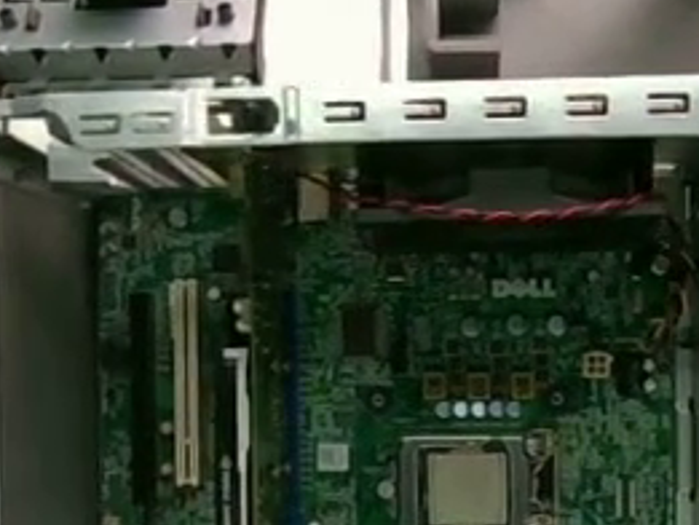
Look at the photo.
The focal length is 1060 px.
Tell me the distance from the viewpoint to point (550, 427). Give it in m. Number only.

0.434

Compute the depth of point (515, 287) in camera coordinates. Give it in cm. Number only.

44.2

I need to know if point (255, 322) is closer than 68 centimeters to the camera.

Yes

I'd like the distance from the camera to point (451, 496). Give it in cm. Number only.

43.0

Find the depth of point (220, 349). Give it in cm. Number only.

44.6

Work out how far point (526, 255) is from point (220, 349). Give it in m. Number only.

0.133

